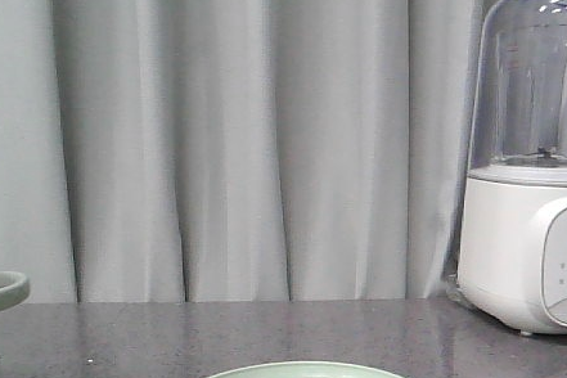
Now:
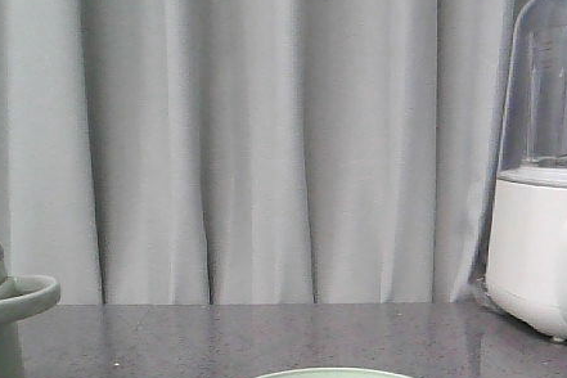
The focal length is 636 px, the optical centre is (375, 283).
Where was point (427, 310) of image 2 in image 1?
[400, 306]
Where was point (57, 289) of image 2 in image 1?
[26, 284]
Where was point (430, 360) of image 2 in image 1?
[400, 354]
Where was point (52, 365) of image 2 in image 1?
[25, 362]
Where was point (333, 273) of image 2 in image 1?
[308, 270]
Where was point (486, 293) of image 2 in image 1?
[458, 289]
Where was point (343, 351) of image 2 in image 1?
[316, 346]
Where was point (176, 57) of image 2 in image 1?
[149, 56]
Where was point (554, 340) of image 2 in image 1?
[522, 333]
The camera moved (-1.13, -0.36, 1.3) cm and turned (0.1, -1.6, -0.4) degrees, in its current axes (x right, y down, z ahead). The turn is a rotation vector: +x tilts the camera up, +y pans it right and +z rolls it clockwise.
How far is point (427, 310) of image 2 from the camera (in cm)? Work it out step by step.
Same point in image 1: (400, 306)
Lens distortion: small
Corrected for the turn = (400, 306) rotated by (-0.1, 1.6, 0.4) degrees = (418, 307)
Shift in x = 418 - 427 = -9 px, too small to triangulate
Depth ≈ 80.8 cm
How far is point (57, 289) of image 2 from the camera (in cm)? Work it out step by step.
Same point in image 1: (26, 284)
Lens distortion: small
Corrected for the turn = (26, 284) rotated by (-0.1, 1.6, 0.4) degrees = (49, 283)
Shift in x = 49 - 57 = -8 px, too small to triangulate
Depth ≈ 36.3 cm
